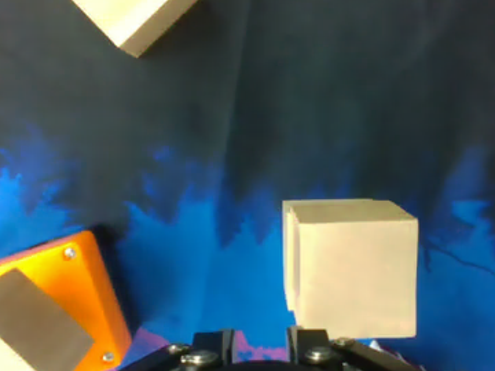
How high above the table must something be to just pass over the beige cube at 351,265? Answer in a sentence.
It reaches 4.6 inches.
